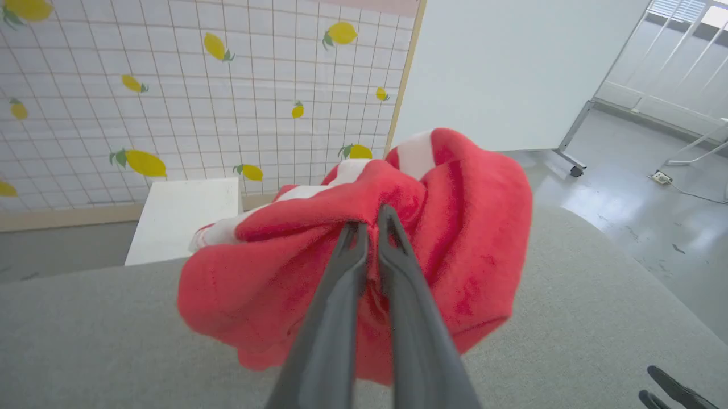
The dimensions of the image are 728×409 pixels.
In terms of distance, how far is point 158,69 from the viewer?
578mm

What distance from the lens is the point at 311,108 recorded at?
2.452ft

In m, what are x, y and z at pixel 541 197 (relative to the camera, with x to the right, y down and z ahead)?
(0.859, 0.019, 1.309)

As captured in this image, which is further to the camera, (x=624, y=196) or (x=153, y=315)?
(x=624, y=196)

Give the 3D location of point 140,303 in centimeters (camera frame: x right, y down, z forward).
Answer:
(-24.8, 12.3, 30.3)

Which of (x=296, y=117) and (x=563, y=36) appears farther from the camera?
(x=563, y=36)

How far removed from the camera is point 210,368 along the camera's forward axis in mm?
261

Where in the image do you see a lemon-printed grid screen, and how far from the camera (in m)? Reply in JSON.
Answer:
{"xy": [198, 86], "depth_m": 0.626}

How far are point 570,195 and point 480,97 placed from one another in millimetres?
733

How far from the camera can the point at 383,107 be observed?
0.81m

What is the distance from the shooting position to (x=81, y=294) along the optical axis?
0.30 m

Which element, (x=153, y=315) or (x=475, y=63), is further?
(x=475, y=63)

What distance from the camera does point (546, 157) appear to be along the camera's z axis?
1.63 meters

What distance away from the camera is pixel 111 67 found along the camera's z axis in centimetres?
54.8

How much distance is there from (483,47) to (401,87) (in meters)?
0.44

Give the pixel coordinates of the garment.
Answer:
(466, 226)

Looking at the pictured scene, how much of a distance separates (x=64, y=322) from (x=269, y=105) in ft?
1.87

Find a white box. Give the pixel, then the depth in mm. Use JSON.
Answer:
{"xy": [182, 216], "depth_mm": 674}

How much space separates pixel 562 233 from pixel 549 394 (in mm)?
337

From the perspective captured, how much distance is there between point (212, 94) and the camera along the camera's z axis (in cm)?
64.7
